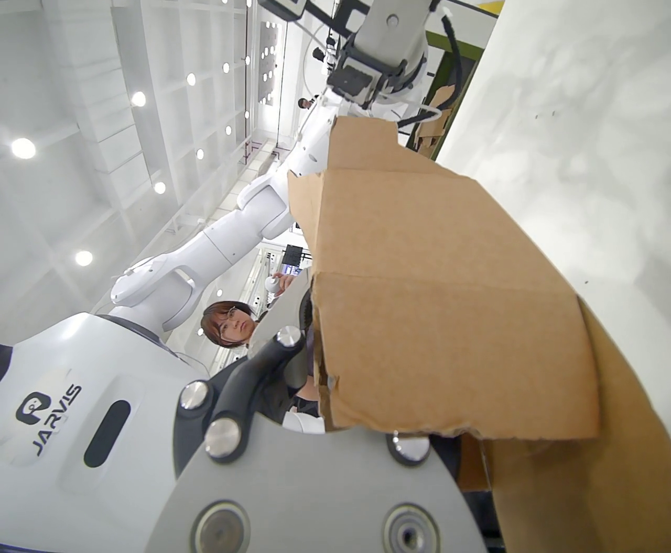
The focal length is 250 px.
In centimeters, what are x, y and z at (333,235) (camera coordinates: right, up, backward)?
(0.2, 1.0, -8.3)

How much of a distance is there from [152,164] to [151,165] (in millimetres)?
22

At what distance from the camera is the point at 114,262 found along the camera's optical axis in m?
4.263

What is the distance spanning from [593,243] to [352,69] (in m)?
0.222

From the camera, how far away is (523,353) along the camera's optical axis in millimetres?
60

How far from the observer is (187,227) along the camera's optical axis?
549.3 centimetres

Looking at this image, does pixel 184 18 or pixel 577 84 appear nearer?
pixel 577 84

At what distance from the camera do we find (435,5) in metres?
0.154

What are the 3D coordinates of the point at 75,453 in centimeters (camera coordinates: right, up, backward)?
(-26.3, -19.4, -23.0)

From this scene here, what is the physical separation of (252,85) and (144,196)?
3971mm

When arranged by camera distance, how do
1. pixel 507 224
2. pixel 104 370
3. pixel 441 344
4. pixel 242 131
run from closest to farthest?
pixel 441 344
pixel 507 224
pixel 104 370
pixel 242 131

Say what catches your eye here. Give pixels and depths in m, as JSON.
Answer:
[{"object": "carton", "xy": [446, 313], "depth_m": 0.066}]

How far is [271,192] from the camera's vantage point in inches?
18.56

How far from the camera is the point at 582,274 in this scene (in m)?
0.180

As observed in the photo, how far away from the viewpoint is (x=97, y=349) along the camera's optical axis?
303 millimetres

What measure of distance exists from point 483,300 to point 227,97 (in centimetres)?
733.0

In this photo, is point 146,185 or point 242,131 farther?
point 242,131

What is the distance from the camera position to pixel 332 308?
0.214 feet
